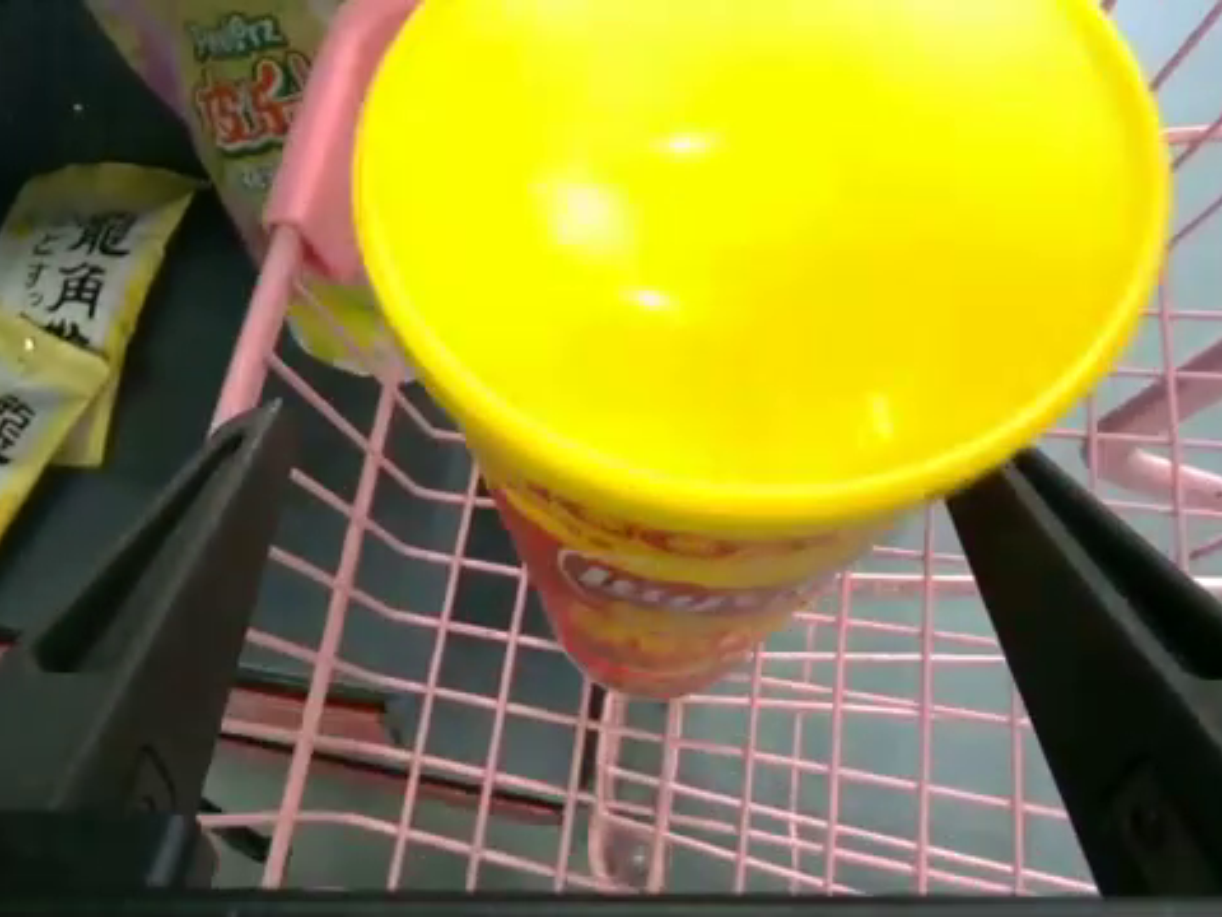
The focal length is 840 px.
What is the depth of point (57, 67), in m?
0.453
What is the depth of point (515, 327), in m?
0.072
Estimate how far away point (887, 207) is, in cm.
7.6
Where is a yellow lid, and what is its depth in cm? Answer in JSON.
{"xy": [759, 227], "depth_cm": 7.6}
